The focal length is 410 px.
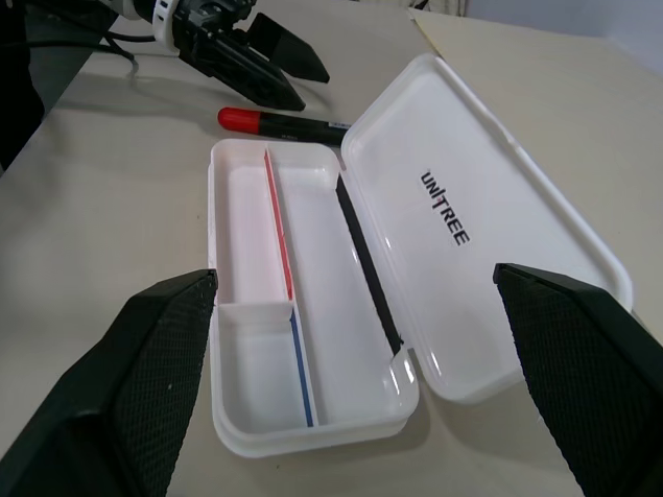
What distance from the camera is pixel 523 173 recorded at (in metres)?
0.189

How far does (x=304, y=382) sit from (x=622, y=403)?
0.146m

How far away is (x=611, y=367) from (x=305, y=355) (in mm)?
147

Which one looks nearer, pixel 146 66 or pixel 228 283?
pixel 228 283

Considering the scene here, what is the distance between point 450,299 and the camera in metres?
0.198

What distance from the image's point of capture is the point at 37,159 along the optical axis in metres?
0.275

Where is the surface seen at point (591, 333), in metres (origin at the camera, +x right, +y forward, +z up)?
(0.043, 0.068, -0.014)

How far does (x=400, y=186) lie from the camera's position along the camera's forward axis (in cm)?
25.8

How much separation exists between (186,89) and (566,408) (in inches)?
15.27

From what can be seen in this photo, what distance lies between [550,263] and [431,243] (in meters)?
0.066

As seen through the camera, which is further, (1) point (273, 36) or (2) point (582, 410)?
(1) point (273, 36)

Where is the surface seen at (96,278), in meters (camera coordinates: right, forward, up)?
(-0.127, 0.220, -0.016)

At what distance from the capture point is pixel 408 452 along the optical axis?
0.182 m

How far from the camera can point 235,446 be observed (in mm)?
166

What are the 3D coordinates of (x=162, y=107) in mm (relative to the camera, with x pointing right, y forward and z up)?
(-144, 347, 121)

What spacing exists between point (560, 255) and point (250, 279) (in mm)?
156

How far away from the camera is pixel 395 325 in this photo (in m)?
0.210

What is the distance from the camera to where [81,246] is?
0.233m

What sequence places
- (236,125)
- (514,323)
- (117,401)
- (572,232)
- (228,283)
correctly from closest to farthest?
(117,401) → (514,323) → (572,232) → (228,283) → (236,125)

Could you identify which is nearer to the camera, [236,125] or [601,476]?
[601,476]

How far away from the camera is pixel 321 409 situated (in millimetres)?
190

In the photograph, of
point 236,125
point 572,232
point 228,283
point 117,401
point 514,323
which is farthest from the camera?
point 236,125

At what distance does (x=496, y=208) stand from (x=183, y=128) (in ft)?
0.831
